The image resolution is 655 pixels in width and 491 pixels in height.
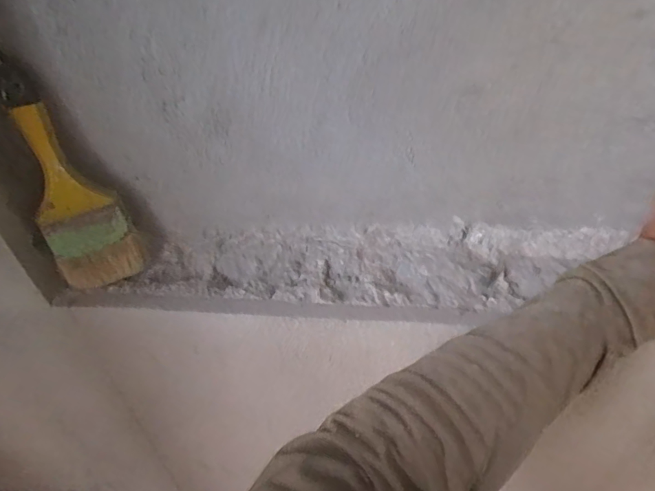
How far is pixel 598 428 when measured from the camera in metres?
0.493

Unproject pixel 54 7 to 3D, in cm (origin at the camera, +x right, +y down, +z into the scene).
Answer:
(-20.5, -17.8, 33.3)

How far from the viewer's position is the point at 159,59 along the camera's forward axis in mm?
348

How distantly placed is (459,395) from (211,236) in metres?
0.283

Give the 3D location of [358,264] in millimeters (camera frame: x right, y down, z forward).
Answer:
(30, 19, 460)

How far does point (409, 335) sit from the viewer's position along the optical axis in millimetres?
412

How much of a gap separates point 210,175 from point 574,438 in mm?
467

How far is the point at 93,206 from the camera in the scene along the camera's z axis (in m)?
0.413

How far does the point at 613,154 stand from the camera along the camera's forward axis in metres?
0.388

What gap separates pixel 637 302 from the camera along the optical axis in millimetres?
288

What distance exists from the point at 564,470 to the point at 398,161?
1.466ft

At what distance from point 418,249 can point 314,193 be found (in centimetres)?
11.6

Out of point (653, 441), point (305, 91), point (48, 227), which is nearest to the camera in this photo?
point (305, 91)

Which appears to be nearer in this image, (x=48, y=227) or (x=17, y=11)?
(x=17, y=11)

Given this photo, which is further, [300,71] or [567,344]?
[300,71]

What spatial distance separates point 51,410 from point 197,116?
0.524m

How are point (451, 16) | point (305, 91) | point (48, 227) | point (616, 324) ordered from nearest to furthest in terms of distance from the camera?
point (616, 324)
point (451, 16)
point (305, 91)
point (48, 227)

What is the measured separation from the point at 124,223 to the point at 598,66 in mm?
411

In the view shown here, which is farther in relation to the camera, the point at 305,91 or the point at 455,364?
the point at 305,91

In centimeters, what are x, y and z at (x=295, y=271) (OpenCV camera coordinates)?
(-3.2, 2.6, 45.7)

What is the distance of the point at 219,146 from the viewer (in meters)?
0.405

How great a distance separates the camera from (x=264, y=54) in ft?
1.139

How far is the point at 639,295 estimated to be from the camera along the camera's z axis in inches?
11.32
